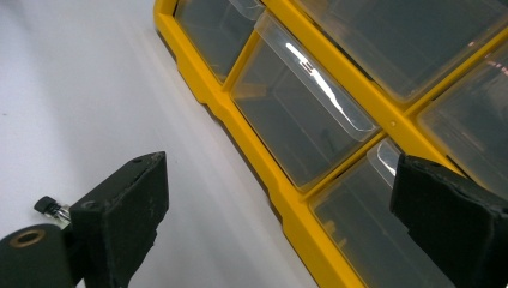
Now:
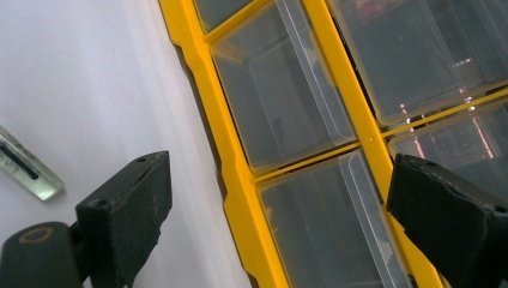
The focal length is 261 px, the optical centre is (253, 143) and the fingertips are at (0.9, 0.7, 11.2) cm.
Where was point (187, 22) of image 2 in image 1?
[204, 82]
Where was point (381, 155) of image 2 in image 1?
[411, 135]
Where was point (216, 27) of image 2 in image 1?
[227, 75]
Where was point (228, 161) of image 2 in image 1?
[273, 188]
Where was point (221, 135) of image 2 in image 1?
[261, 167]
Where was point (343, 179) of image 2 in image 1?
[379, 174]
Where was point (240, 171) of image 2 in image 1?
[285, 193]
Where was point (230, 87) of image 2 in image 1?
[256, 121]
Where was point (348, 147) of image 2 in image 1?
[374, 138]
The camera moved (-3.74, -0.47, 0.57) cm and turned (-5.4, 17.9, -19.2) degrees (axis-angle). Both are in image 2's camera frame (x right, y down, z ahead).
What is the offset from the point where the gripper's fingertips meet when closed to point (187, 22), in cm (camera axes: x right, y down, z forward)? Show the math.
Match in image 1: (204, 82)
Lens distortion: small
Without the rotation = (204, 82) rotated by (5.4, -17.9, 19.2) degrees = (142, 18)
Disparity in x = 142 - 187 = -45 px
Pixels from centre = 142 - 253 = -111 px
Depth = (focal length * move right - pixels from centre * move ahead) / disparity = (261 * (-3.74) - (-111) * 0.57) / (-45) = (-976.14 - (-63.27)) / (-45) = -912.87 / (-45) = 20.3 cm
Right of the camera = (x - centre x) * depth / focal length = (187 - 253) * 20.3 / 261 = -5.1 cm
Down from the camera = (y - centre y) * depth / focal length = (22 - 143) * 20.3 / 261 = -9.4 cm
From the fingertips = (right, down, depth) - fingertips = (-5.1, -9.4, 20.3) - (0.9, 0.7, 11.2) = (-6.0, -10.1, 9.1) cm
Between the fingers? no
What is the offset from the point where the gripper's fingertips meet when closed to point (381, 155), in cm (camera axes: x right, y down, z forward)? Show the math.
Match in image 1: (411, 135)
Lens distortion: small
Without the rotation = (411, 135) rotated by (5.4, -17.9, 19.2) degrees = (314, 147)
Disparity in x = 314 - 381 = -67 px
Pixels from centre = 314 - 253 = 61 px
Depth = (focal length * move right - pixels from centre * move ahead) / disparity = (261 * (-3.74) - 61 * 0.57) / (-67) = (-976.14 - 34.77) / (-67) = -1010.91 / (-67) = 15.1 cm
Right of the camera = (x - centre x) * depth / focal length = (381 - 253) * 15.1 / 261 = 7.4 cm
Down from the camera = (y - centre y) * depth / focal length = (155 - 143) * 15.1 / 261 = 0.7 cm
From the fingertips = (right, down, depth) - fingertips = (7.4, 0.7, 15.1) - (0.9, 0.7, 11.2) = (6.5, 0.0, 3.9) cm
Between the fingers? no
